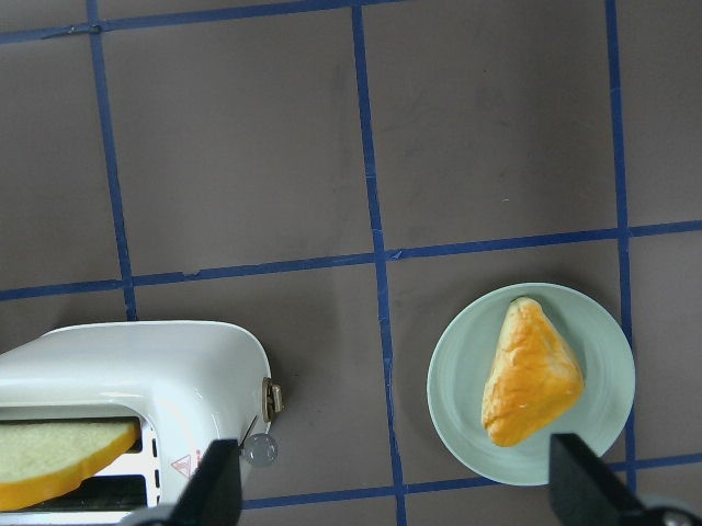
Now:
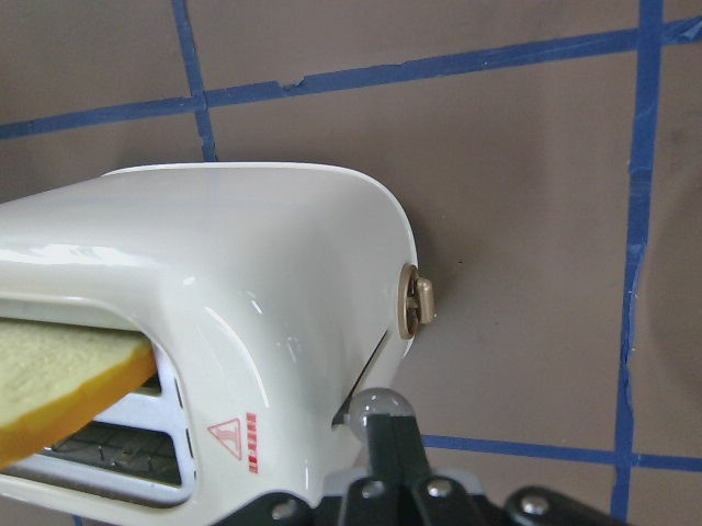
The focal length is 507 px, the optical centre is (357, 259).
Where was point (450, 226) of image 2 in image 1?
[289, 354]
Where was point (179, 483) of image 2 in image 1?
[145, 506]
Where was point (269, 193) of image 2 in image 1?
[189, 341]
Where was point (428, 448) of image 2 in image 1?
[283, 507]
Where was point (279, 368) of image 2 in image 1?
[211, 425]
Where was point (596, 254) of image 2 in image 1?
[368, 365]
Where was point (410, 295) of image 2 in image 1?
[268, 395]
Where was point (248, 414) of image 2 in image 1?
[197, 450]
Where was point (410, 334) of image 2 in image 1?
[269, 419]
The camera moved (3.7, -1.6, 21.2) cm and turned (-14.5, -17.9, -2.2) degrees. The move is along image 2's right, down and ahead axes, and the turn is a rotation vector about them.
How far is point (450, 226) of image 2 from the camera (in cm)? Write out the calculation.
Same point in image 1: (289, 354)
Lens distortion: small
Corrected for the turn = (289, 354) rotated by (14.5, 17.9, 2.2) degrees = (448, 224)
Disparity in x = 448 - 450 = -2 px, too small to triangulate
Depth ≈ 29.2 cm
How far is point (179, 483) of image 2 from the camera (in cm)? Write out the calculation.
Same point in image 1: (145, 506)
Lens distortion: small
Corrected for the turn = (145, 506) rotated by (14.5, 17.9, 2.2) degrees = (319, 345)
Disparity in x = 319 - 179 = 140 px
Pixels from centre = 319 - 357 = -38 px
Depth = (focal length × move right - pixels from centre × move ahead) / disparity = (507 × 3.7 - (-38) × 21.2) / 140 = (1875.9 - (-805.6)) / 140 = 2681.5 / 140 = 19.2 cm
